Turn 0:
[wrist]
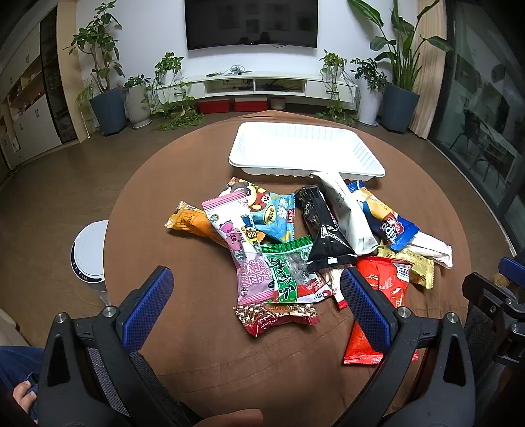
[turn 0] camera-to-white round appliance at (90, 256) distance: 0.480 metres.
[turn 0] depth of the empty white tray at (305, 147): 0.481 metres.
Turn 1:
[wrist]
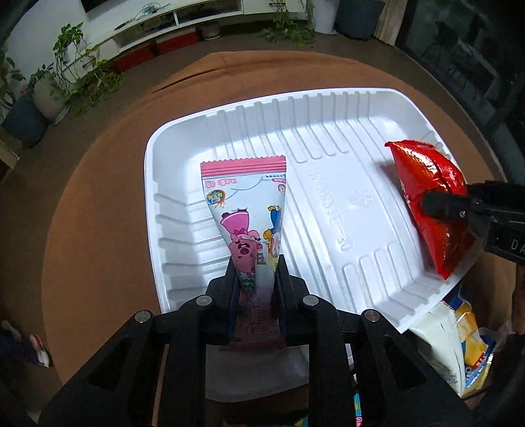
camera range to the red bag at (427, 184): 0.127 metres.
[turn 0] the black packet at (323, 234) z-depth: 0.238 metres.
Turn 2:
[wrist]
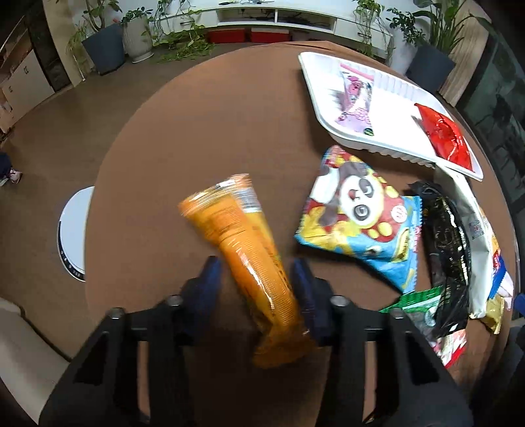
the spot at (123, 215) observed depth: 0.163 metres.
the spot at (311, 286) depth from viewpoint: 0.089 metres.
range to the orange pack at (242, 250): 0.126 metres.
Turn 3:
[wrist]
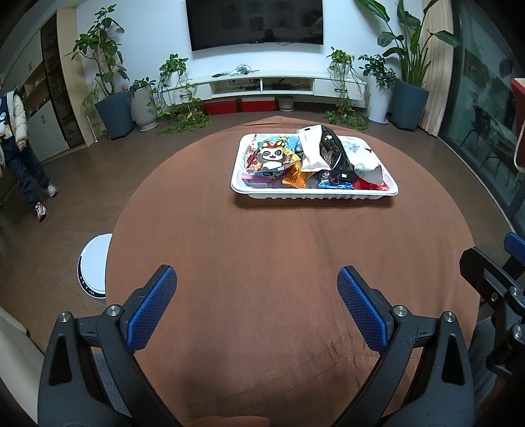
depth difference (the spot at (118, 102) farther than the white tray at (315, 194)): 1.317 metres.
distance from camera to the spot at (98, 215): 1.111 metres.
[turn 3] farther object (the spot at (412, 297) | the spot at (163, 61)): The spot at (163, 61).
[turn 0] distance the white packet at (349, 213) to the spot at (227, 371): 0.253 metres.
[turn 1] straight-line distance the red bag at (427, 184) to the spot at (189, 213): 0.209 metres.
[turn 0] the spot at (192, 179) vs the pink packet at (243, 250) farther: The spot at (192, 179).
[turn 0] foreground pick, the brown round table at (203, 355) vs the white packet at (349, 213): The brown round table.
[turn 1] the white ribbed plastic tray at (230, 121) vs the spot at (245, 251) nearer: The spot at (245, 251).
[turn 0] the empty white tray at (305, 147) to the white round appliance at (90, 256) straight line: 0.736 metres.
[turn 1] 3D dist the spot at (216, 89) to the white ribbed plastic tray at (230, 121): 0.078 metres.
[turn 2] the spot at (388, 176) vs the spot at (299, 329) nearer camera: The spot at (299, 329).
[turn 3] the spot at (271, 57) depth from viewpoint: 1.701 metres.
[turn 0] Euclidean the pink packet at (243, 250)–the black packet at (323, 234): 0.100 metres.
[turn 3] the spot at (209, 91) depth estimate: 1.755 metres.
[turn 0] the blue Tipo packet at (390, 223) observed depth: 0.250 metres.
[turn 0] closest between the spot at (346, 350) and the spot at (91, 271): The spot at (346, 350).
